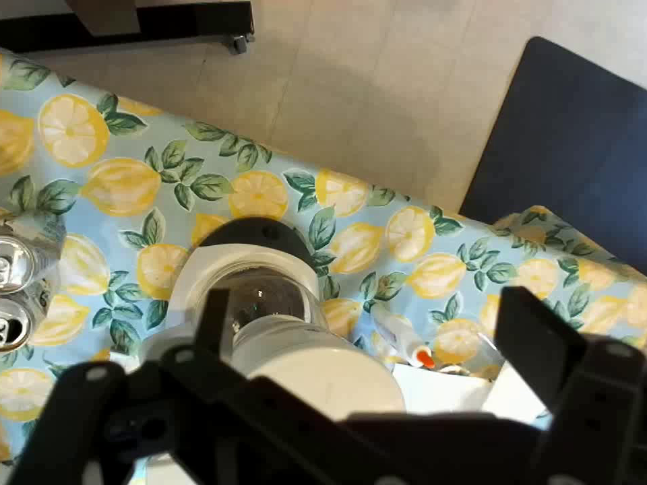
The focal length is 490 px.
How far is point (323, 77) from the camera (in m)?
1.426
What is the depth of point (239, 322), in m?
0.528
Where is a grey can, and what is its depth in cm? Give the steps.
Position in the image: (6, 315)
Opposite edges: (7, 294), (19, 347)
Size in pixels = √((19 − 7)² + (347 − 294)²) = 54 px
Physical size ≈ 5.2 cm
Depth = focal length × physical size ÷ size in pixels = 490 × 5.2 ÷ 54 = 47.2 cm
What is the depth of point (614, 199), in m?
1.678
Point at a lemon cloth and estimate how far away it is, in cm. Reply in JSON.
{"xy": [66, 149], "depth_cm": 57.3}
